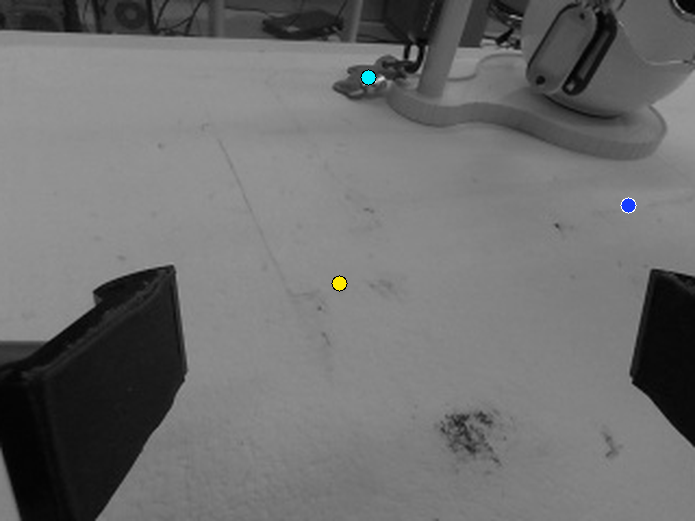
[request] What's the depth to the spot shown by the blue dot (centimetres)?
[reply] 31.0
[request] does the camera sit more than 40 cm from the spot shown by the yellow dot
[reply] No
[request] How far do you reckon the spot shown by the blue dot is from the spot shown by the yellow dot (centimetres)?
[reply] 22.1
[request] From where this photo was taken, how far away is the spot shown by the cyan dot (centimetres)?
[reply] 35.9
